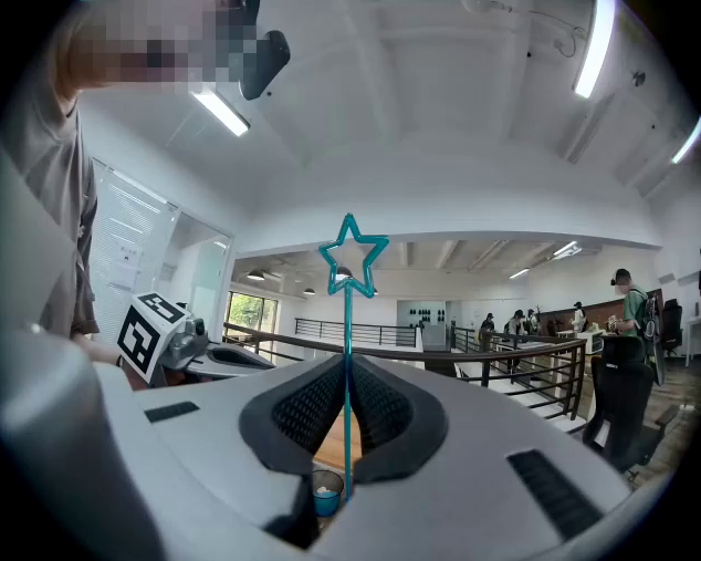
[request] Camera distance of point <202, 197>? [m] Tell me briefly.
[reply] In camera coordinates, point <202, 197> has a depth of 1.820 m.
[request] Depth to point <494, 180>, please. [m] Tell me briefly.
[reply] Seen from the camera, point <494, 180> lies at a depth of 1.389 m.
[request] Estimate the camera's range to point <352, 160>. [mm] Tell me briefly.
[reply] The range from the camera to point <352, 160> is 2111 mm.
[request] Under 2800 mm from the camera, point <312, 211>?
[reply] yes
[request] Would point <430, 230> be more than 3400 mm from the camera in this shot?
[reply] no
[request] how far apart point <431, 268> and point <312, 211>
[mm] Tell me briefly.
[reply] Between point <431, 268> and point <312, 211>, the distance is 6148 mm.
